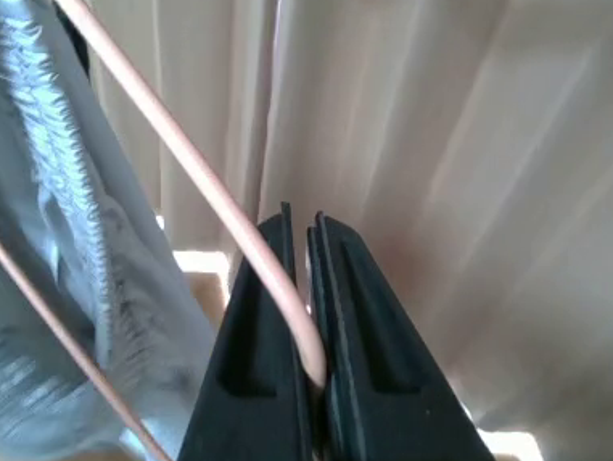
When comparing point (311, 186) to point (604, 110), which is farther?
point (311, 186)

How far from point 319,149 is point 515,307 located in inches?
16.52

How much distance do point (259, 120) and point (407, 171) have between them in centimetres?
25.0

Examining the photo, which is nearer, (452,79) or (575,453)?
(452,79)

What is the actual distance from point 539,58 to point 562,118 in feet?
0.255

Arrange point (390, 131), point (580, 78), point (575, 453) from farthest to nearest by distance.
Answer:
point (575, 453)
point (390, 131)
point (580, 78)

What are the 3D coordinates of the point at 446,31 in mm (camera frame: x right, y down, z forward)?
(168, -239, 659)

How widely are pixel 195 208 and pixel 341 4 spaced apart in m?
0.635

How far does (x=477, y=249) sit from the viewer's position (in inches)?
32.81

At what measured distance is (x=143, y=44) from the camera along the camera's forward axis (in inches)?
34.33

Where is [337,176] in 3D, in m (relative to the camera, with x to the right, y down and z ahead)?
(0.050, -0.088, 0.889)

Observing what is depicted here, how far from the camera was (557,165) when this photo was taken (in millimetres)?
694

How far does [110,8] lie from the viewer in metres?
0.821

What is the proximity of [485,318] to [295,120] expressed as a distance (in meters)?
0.483

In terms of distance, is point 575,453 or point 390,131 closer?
point 390,131

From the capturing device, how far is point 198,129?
1015mm

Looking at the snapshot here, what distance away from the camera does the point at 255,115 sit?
2.787ft

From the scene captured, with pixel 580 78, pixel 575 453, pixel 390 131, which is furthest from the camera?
pixel 575 453

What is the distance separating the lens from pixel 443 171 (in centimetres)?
79.2

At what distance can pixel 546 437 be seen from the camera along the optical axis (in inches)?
42.82

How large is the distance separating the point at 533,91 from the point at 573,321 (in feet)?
1.312

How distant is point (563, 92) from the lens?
61.2 cm

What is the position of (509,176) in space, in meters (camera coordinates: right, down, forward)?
(0.265, -0.070, 0.715)
